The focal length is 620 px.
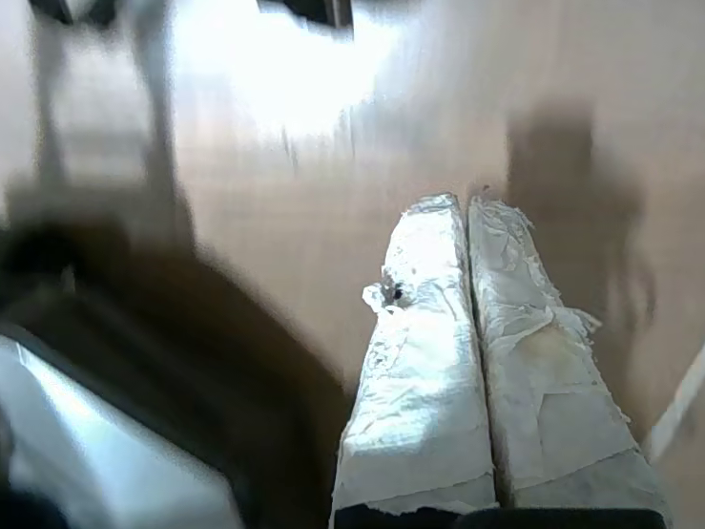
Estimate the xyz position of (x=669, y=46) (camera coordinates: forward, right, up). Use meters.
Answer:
(0.480, 0.262, 0.180)

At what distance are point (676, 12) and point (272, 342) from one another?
45.9 centimetres

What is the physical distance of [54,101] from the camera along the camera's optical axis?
0.544 metres

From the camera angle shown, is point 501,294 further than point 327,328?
No

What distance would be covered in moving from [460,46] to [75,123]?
0.336 metres

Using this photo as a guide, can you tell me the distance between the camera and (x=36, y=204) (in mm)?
576

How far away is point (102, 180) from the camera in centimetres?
56.4

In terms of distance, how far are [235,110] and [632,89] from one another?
1.108 ft

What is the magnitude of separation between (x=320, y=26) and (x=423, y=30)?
3.35 inches

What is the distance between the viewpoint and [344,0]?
1.638ft

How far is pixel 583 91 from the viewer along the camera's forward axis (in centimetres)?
49.9

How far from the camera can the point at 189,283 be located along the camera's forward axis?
58.9 cm

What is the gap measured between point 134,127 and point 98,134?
0.107 feet

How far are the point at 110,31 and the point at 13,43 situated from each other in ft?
0.270

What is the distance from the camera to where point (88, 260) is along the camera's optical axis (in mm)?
590

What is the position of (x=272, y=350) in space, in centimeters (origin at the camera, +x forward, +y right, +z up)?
(60.3, -7.6, -8.3)

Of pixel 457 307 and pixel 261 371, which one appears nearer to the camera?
pixel 457 307

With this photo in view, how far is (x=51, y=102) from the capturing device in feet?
1.788

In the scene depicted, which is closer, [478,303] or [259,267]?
[478,303]

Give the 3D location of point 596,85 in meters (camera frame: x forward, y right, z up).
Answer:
(0.497, 0.206, 0.151)

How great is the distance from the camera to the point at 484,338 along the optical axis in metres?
0.074
